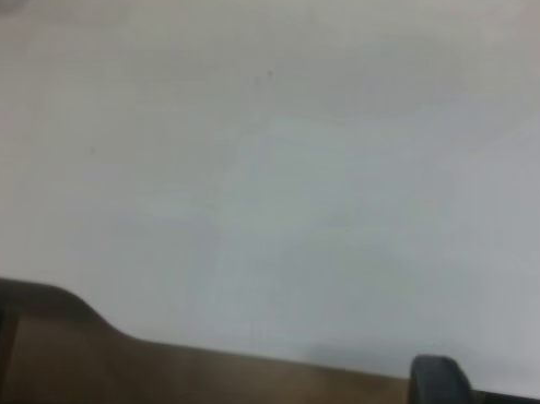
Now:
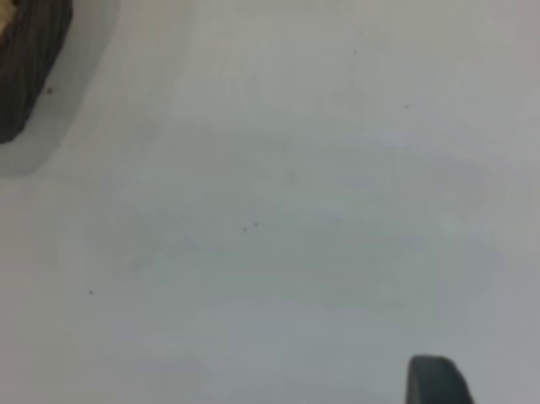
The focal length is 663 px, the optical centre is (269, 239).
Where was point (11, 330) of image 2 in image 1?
[13, 195]
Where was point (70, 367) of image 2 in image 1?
[78, 234]
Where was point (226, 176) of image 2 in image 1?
[235, 12]
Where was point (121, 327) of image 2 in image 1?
[128, 191]
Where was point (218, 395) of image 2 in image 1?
[232, 263]
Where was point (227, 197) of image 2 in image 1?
[237, 38]
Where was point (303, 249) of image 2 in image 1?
[322, 101]
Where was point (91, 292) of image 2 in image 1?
[93, 153]
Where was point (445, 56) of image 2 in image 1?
out of view
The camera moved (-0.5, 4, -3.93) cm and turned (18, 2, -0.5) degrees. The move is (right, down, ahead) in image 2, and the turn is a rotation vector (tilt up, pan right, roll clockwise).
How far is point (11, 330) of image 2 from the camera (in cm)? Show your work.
Same point in image 1: (13, 195)
Lens distortion: small
Without the rotation = (13, 195) rotated by (-18, -2, 0.5) degrees = (-23, 405)
Shift in y = 405 − 330 = 75 px
Pixels from centre = 405 − 239 = 166 px
Depth = (focal length × move down − pixels from centre × move ahead) ÷ shift = (663 × 4 − 166 × (-3.93)) ÷ 75 = (2652 − (-652.38)) ÷ 75 = 3304.38 ÷ 75 = 44.1 cm
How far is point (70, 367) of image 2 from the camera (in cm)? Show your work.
Same point in image 1: (78, 234)
Lens distortion: small
Without the rotation = (78, 234) rotated by (-18, -2, 0.5) degrees = (42, 448)
Shift in y = 448 − 367 = 81 px
Pixels from centre = 448 − 239 = 209 px
Depth = (focal length × move down − pixels from centre × move ahead) ÷ shift = (663 × 4 − 209 × (-3.93)) ÷ 81 = (2652 − (-821.37)) ÷ 81 = 3473.37 ÷ 81 = 42.9 cm
